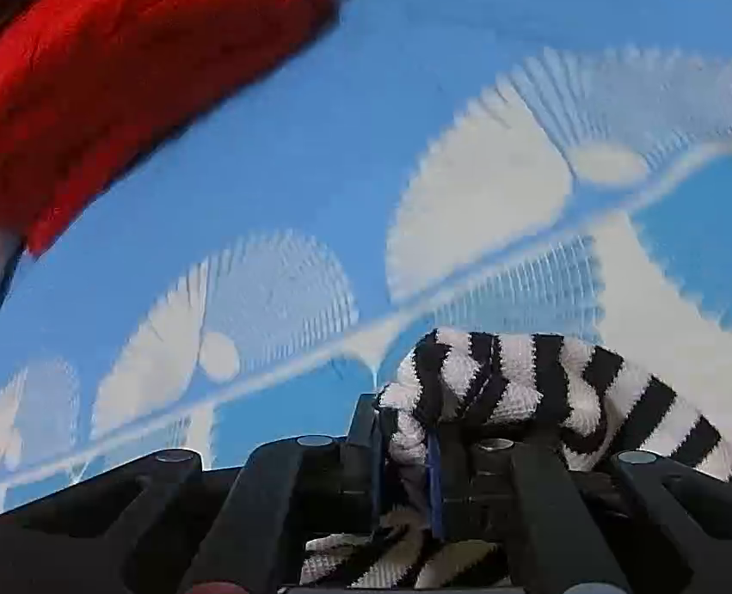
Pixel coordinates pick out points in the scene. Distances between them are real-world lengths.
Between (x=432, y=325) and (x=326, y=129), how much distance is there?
27.3 cm

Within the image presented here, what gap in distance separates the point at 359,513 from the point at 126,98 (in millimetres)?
740

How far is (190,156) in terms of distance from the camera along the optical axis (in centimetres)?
72.1

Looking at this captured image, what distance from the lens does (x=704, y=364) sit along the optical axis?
25.4cm

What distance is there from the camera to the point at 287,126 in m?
0.62

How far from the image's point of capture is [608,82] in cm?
38.7

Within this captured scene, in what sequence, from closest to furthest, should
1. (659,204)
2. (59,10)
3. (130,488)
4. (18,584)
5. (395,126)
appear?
1. (18,584)
2. (130,488)
3. (659,204)
4. (395,126)
5. (59,10)

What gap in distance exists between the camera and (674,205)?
30.7 cm

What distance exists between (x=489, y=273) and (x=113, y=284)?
0.44 meters

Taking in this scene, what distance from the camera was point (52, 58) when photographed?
643 millimetres

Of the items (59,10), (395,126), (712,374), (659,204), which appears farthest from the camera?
(59,10)

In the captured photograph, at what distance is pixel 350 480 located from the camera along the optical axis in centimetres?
9.6

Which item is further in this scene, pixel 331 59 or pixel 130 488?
pixel 331 59

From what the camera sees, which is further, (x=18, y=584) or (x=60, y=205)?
(x=60, y=205)

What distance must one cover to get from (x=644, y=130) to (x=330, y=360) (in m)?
0.24

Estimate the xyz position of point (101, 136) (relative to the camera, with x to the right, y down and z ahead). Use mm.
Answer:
(-341, -201, 758)

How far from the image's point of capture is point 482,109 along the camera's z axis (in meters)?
0.45

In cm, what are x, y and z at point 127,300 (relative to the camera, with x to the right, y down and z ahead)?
(-23.5, 0.5, 60.5)

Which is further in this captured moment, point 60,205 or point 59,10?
point 60,205

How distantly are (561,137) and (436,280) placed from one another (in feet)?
0.40

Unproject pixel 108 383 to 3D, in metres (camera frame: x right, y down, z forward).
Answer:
(-0.230, 0.079, 0.541)

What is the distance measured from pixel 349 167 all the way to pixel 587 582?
468mm

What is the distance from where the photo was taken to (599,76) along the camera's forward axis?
39.5 cm
